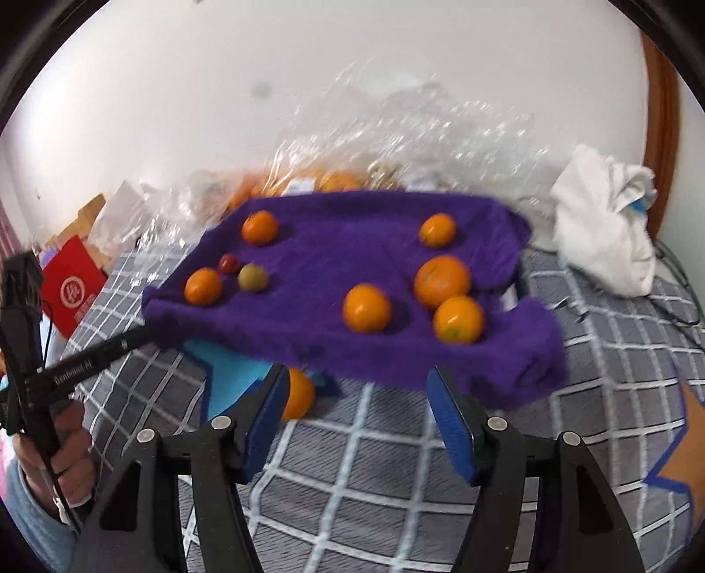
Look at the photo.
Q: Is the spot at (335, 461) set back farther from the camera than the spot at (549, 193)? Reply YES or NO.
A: NO.
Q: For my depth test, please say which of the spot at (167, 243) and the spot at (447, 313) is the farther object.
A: The spot at (167, 243).
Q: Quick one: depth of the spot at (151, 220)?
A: 34.9 cm.
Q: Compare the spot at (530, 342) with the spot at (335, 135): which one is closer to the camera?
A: The spot at (530, 342).
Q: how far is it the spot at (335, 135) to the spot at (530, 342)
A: 38.7 cm.
